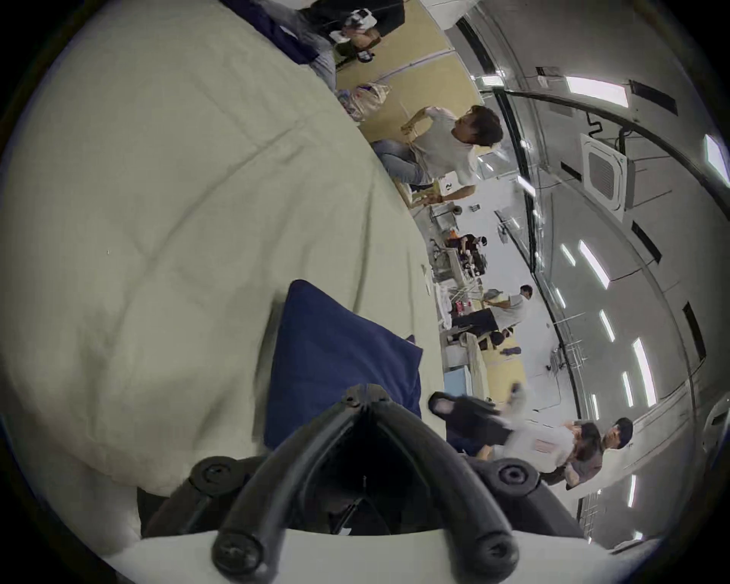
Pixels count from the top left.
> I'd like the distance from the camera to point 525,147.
approx. 466.9 centimetres
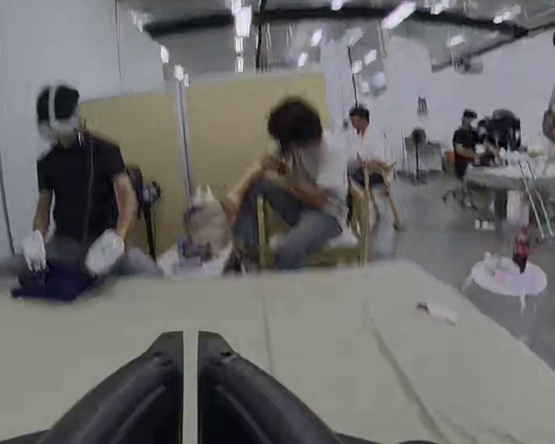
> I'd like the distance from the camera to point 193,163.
approx. 211.9 centimetres
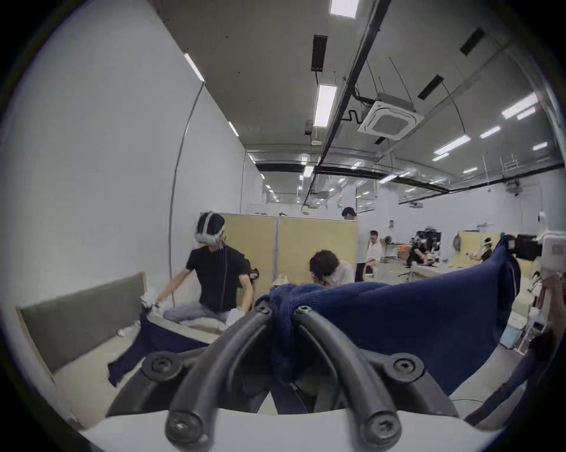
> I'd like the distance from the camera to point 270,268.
approx. 201.3 centimetres
